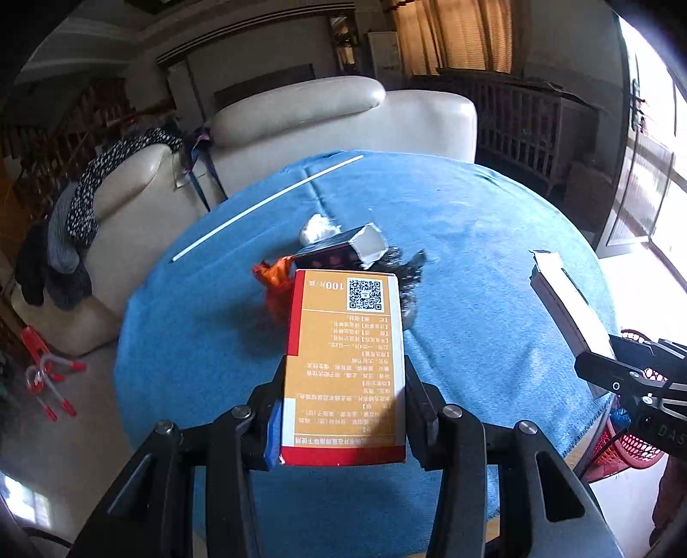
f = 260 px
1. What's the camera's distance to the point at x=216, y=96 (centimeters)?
307.2 cm.
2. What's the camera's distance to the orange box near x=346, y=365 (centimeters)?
9.7 cm.
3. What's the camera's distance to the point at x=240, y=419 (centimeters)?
7.1 cm.
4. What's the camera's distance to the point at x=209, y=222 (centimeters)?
56.6 cm.
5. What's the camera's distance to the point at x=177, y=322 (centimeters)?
34.5 cm.
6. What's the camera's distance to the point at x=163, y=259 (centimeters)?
49.9 cm.
